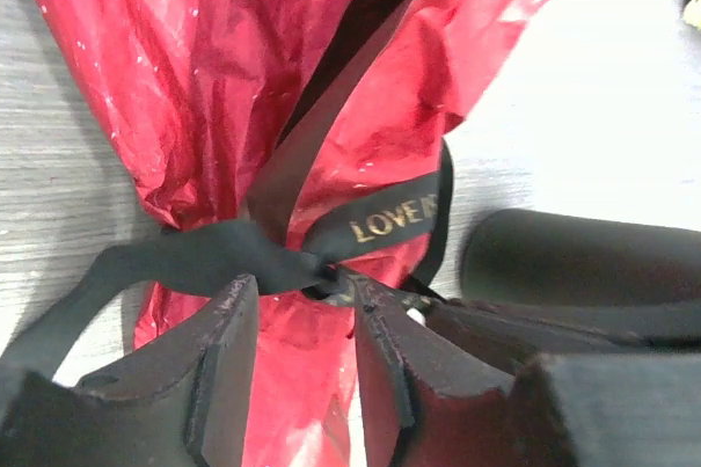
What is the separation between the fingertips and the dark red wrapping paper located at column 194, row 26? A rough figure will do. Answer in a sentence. The separation between the fingertips and the dark red wrapping paper located at column 194, row 26 measures 14 centimeters.
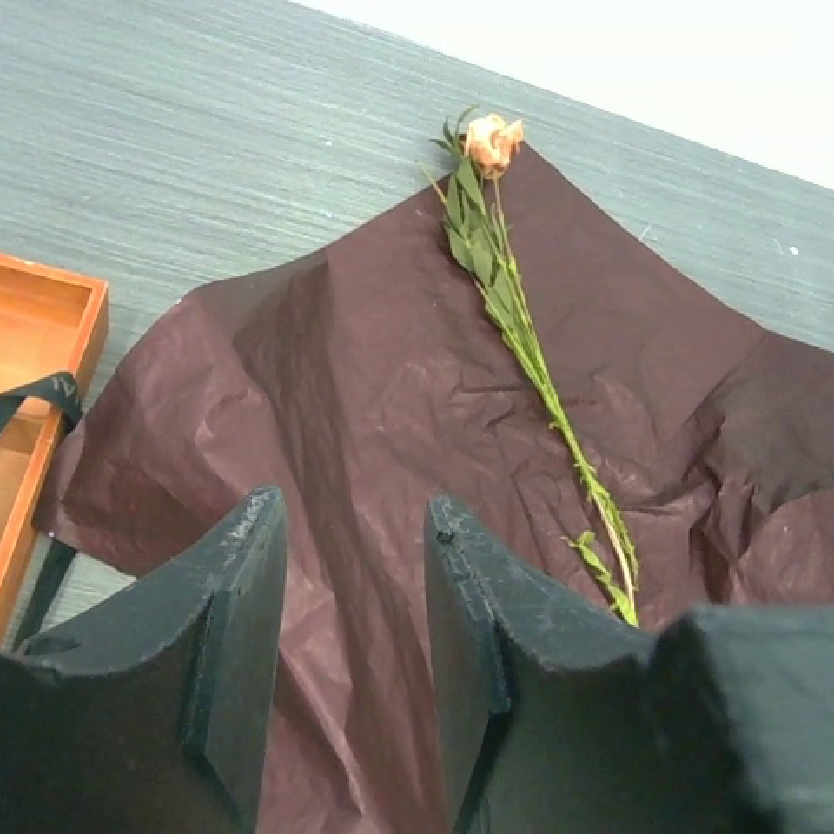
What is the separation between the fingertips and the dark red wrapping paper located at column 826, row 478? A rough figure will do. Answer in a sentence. The separation between the fingertips and the dark red wrapping paper located at column 826, row 478 measures 41 centimeters.
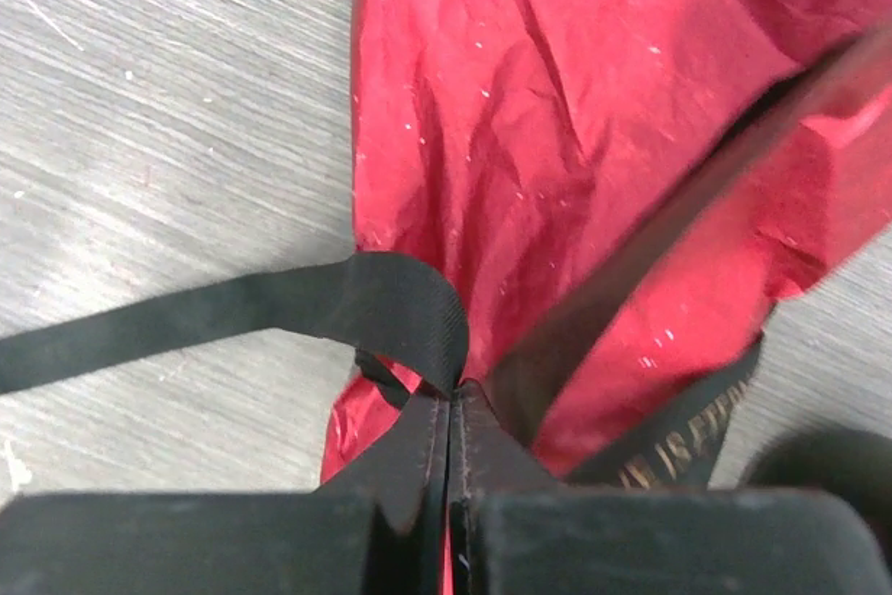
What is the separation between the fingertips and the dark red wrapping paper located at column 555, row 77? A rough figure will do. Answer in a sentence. The separation between the fingertips and the dark red wrapping paper located at column 555, row 77 measures 15 centimeters.
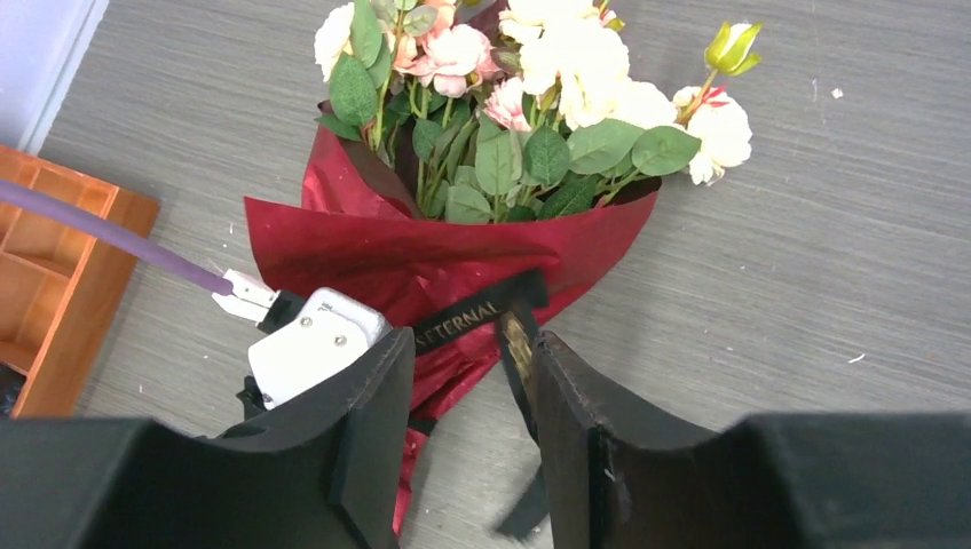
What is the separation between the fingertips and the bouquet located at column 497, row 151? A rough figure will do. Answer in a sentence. The separation between the fingertips and the bouquet located at column 497, row 151 measures 17 centimeters.
